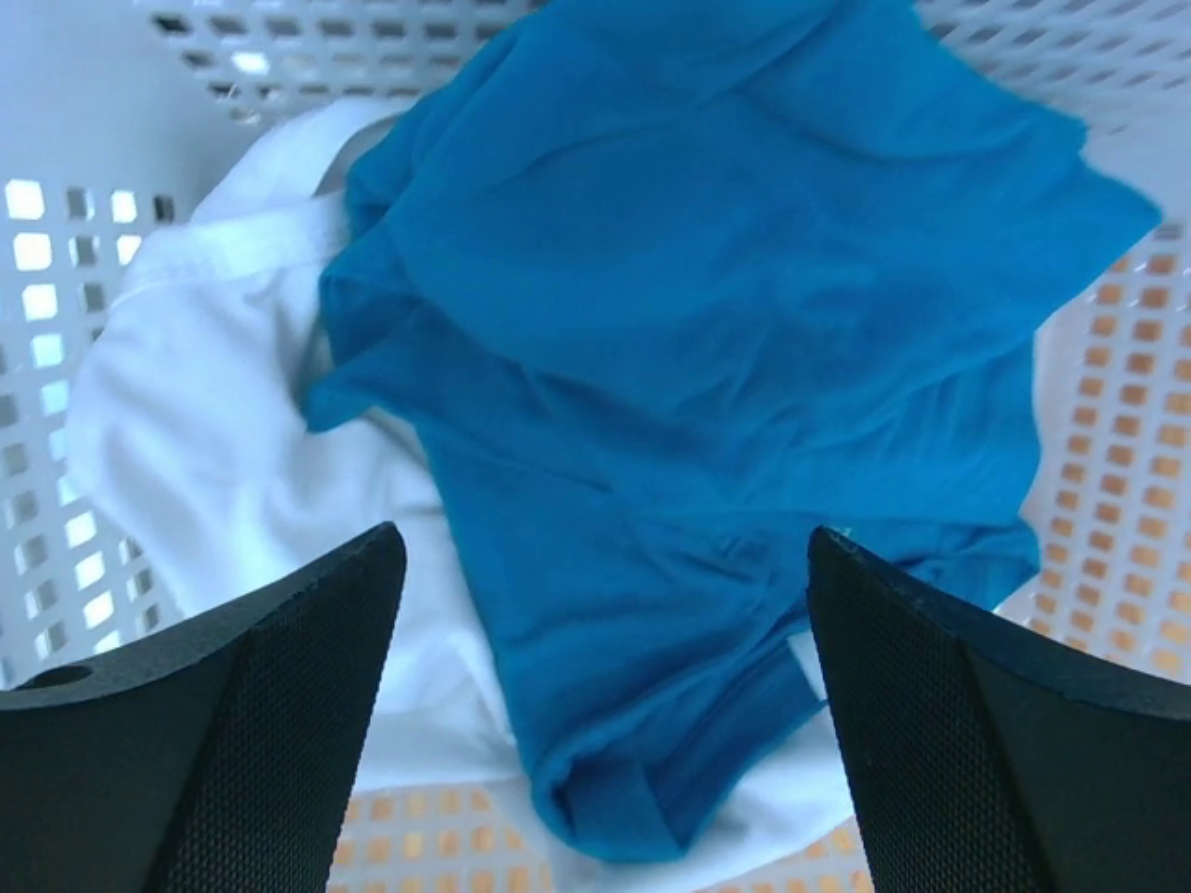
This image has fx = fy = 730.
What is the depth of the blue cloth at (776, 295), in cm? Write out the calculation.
Actual size ~ 18.1 cm
Edge pixels: (459, 548), (1021, 101)
Apparent size = sqrt((1021 - 459)**2 + (548 - 101)**2) = 718 px
Depth = focal length * actual size / apparent size = 730 * 18.1 / 718 = 18.4 cm
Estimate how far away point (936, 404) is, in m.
0.21
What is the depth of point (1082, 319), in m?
0.24
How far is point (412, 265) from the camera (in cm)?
15.4
